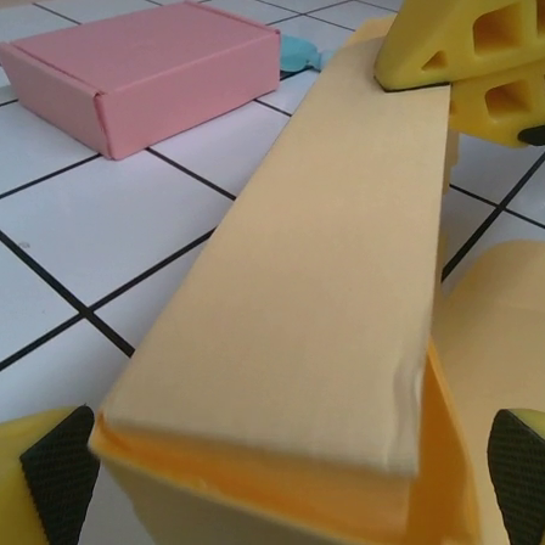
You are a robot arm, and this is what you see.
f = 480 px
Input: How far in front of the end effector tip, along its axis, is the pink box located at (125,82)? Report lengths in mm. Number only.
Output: 212
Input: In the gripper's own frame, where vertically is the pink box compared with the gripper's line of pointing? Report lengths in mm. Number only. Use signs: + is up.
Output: +40
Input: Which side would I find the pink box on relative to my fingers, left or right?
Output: left
